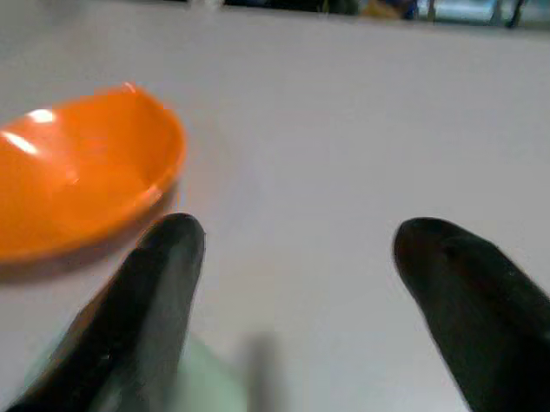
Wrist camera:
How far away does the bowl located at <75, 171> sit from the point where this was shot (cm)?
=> 32.8 cm
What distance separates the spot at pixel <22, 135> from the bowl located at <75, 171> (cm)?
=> 5.2 cm
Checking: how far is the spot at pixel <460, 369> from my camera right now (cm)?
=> 7.6 cm
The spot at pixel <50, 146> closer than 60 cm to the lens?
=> yes
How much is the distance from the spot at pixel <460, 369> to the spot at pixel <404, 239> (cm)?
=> 3.5 cm
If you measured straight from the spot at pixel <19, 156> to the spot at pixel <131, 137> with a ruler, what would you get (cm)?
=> 9.7 cm
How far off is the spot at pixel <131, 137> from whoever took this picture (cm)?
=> 32.5 cm
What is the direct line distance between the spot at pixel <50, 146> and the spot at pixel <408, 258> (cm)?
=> 33.8 cm
